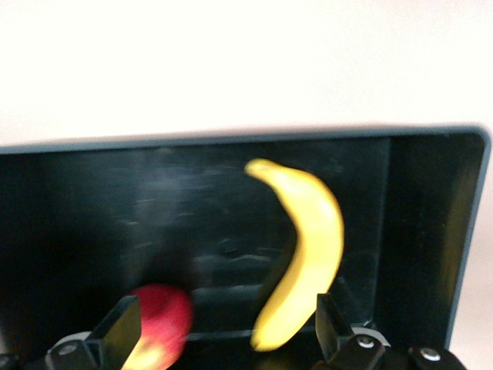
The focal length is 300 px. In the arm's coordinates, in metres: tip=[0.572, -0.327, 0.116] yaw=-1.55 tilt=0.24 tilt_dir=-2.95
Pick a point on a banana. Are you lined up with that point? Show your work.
Banana: at (310, 204)
Spot straight below the gripper: (232, 213)
Offset right in the picture ~ 0.065 m
Offset up in the picture ~ 0.020 m
Picture right, in the arm's axes = (cos(yaw), sin(yaw)) = (cos(-1.55), sin(-1.55)) = (0.021, -1.000)
Picture up, in the arm's axes = (-sin(yaw), cos(yaw)) = (1.000, 0.021)
Move = offset right * picture right + offset up * picture up = 0.065 * (0.021, -1.000) + 0.020 * (1.000, 0.021) = (0.021, -0.065) m
New position = tip + move = (0.572, -0.327) + (0.021, -0.065) = (0.593, -0.392) m
Distance to move = sqrt(0.021**2 + (-0.065)**2) = 0.068 m
Lined up (within 0.02 m)? 0.068 >= 0.02, so no
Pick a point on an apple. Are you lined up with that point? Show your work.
Apple: at (166, 311)
Spot straight below the gripper: (232, 213)
Offset right in the picture ~ -0.060 m
Offset up in the picture ~ -0.073 m
Picture right, in the arm's axes = (cos(yaw), sin(yaw)) = (cos(-1.55), sin(-1.55)) = (0.021, -1.000)
Picture up, in the arm's axes = (-sin(yaw), cos(yaw)) = (1.000, 0.021)
Move = offset right * picture right + offset up * picture up = -0.060 * (0.021, -1.000) + (-0.073) * (1.000, 0.021) = (-0.074, 0.058) m
New position = tip + move = (0.572, -0.327) + (-0.074, 0.058) = (0.498, -0.269) m
Distance to move = sqrt((-0.074)**2 + 0.058**2) = 0.094 m
Lined up (within 0.02 m)? 0.094 >= 0.02, so no
